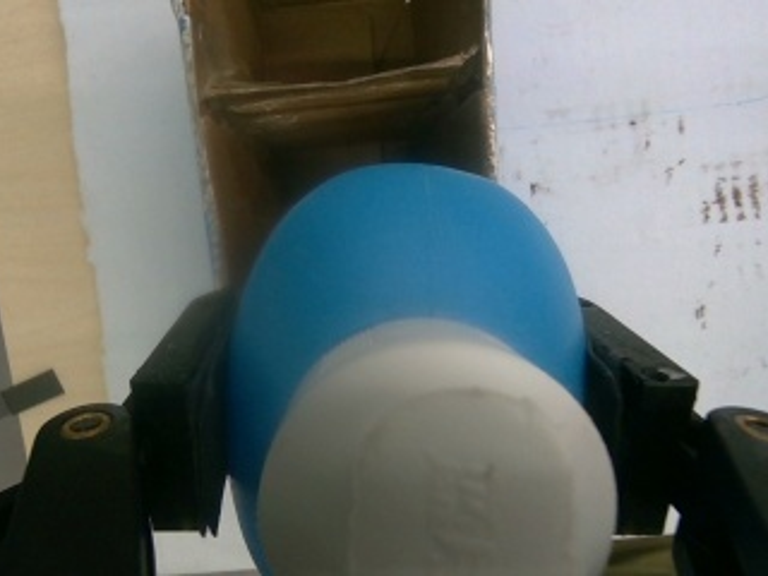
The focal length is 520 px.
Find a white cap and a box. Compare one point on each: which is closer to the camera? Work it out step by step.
White cap: pixel (435, 474), depth ≈ 5.3 cm
Box: pixel (342, 85), depth ≈ 19.3 cm
Comparison: 5.3 < 19.3
Answer: white cap
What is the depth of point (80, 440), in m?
0.07
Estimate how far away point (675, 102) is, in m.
0.34
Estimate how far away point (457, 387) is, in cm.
5.6
